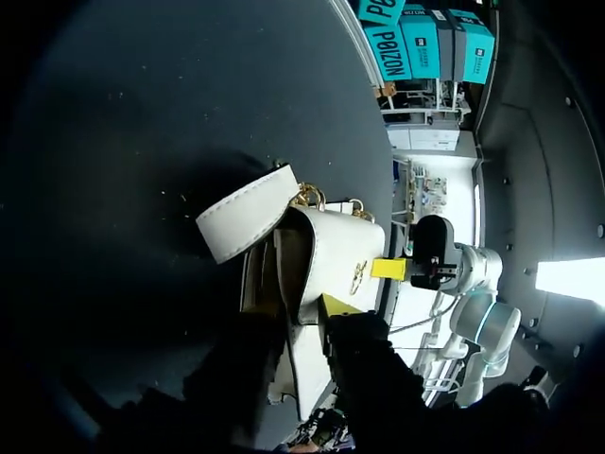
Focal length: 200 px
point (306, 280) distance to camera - 10.4 centimeters.
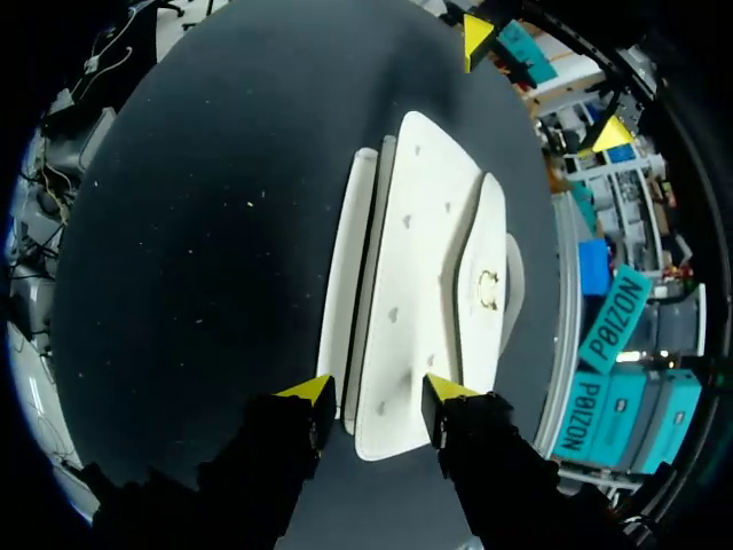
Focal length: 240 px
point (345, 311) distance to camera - 15.9 centimeters.
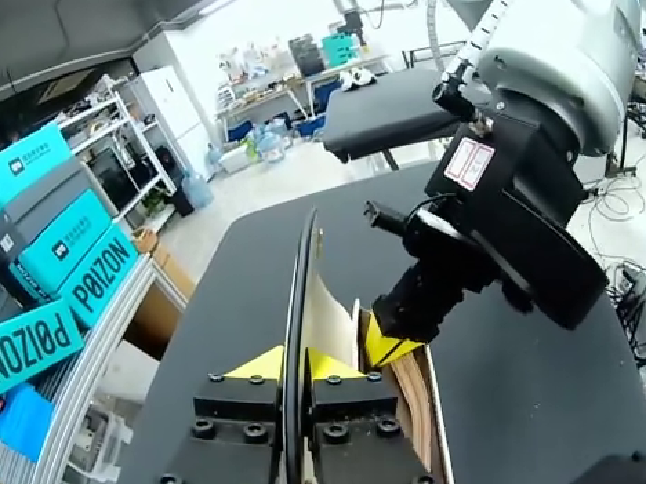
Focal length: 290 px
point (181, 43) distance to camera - 373.6 centimeters.
